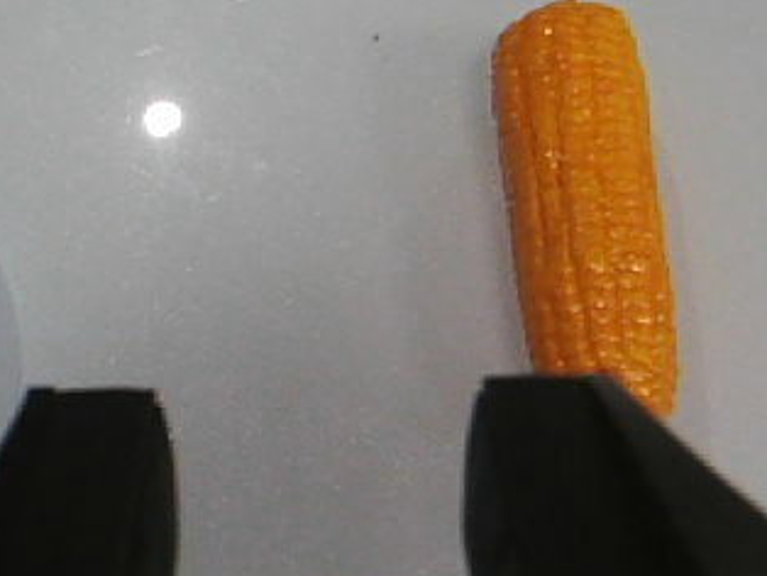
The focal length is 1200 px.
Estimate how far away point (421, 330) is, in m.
0.354
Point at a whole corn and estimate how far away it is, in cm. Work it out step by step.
Position in the image: (589, 257)
Endpoints: (511, 220), (657, 202)
Span in pixels = sqrt((657 - 511)^2 + (220 - 202)^2) = 147 px
Physical span: about 3.9 cm
Depth = focal length * physical span / span in pixels = 1200 * 3.9 / 147 = 31.8 cm
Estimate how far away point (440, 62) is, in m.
0.396
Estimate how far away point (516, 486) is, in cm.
9.7
